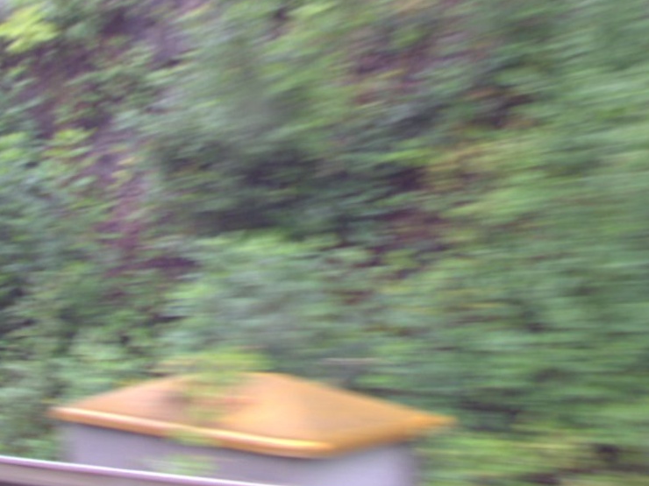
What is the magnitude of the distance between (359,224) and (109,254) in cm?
214

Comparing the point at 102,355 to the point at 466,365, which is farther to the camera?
the point at 102,355

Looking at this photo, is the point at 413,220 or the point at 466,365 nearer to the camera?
the point at 466,365

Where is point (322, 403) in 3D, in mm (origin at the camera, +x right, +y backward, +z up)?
(-12, -3883, -694)

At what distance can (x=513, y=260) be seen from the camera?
5.83m

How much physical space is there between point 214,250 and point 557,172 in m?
2.41

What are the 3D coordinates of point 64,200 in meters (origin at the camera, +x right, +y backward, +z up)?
(-2.22, -7.33, 0.37)

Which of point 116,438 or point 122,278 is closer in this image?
point 116,438

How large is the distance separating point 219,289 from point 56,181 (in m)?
1.99

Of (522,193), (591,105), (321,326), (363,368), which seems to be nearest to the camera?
(321,326)

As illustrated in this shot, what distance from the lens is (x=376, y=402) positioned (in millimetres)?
4389

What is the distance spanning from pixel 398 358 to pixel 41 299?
11.5 ft

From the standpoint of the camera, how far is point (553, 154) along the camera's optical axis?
6493 mm

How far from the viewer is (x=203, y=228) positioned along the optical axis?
6837mm

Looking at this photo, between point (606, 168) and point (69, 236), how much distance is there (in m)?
4.19

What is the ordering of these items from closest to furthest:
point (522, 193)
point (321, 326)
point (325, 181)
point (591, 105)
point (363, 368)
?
1. point (321, 326)
2. point (363, 368)
3. point (522, 193)
4. point (591, 105)
5. point (325, 181)

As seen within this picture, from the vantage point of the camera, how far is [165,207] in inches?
342

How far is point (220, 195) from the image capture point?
22.8ft

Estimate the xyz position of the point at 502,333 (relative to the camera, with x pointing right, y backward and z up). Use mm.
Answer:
(1052, -5407, -533)

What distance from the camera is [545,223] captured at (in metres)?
6.06

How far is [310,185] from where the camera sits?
6.88 metres

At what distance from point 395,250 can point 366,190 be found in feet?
1.77

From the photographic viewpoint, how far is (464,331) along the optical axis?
5.33 m
